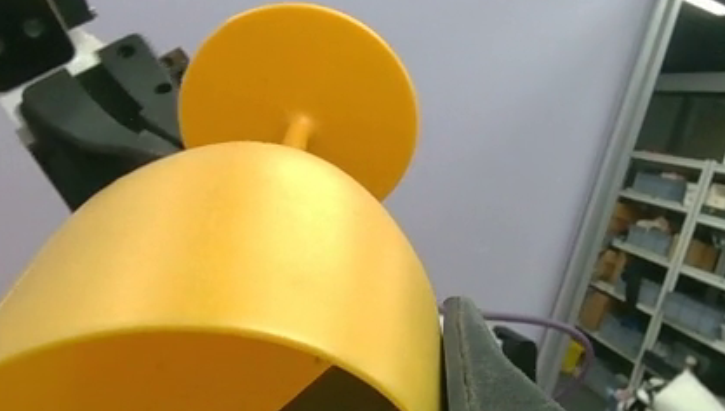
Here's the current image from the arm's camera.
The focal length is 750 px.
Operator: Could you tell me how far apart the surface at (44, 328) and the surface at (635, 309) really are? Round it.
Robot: about 505 centimeters
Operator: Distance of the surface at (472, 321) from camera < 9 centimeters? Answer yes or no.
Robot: no
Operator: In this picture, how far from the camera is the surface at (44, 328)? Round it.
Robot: about 9 centimeters
